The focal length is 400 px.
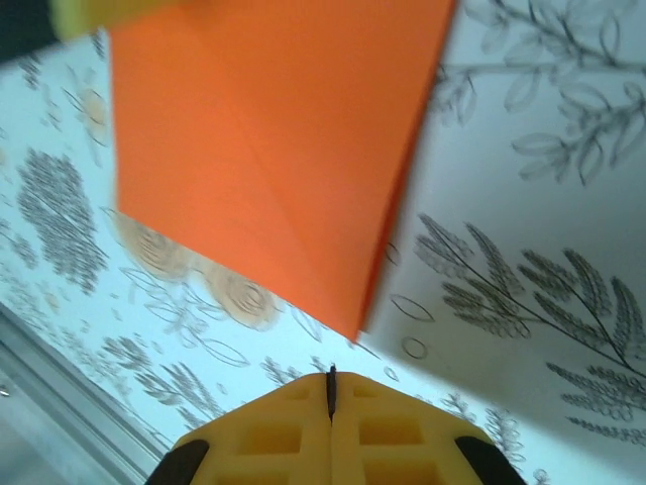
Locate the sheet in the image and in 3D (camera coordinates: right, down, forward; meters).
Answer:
[273,152], at (-0.013, -0.023, 0.100)

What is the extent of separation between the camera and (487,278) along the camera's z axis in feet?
0.279

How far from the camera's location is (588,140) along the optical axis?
0.224 feet

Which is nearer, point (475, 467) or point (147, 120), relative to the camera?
point (475, 467)

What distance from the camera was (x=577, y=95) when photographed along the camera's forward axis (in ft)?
0.219

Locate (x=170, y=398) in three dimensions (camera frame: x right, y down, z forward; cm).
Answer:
(-6.8, 6.8, 17.0)

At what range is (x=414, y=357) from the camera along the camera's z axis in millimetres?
101

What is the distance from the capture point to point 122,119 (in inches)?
4.92

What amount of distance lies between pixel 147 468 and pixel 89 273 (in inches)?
4.50

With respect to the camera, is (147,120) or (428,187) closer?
(428,187)

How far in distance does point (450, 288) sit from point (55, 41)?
91 millimetres

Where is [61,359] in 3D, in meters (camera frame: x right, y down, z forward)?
(-0.146, 0.065, 0.215)

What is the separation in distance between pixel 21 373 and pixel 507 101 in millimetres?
312

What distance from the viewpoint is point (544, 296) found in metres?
0.080

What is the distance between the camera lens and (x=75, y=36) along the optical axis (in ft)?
0.228

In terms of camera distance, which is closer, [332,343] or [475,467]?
[475,467]

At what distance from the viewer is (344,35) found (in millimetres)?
82

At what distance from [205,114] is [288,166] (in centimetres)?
2.9
